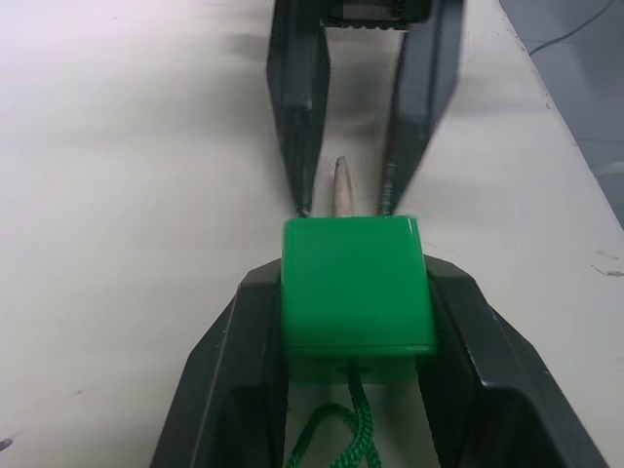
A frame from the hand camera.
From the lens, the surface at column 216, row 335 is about 6.7 centimetres away.
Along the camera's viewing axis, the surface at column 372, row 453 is 8.0 centimetres out.
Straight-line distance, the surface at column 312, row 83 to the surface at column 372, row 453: 9.3 centimetres.
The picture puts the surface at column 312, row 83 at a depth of 10.6 centimetres.
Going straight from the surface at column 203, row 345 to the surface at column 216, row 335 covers 0.3 centimetres.
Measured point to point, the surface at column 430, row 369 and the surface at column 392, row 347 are 1.1 centimetres apart.
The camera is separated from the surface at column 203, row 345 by 6.5 centimetres.
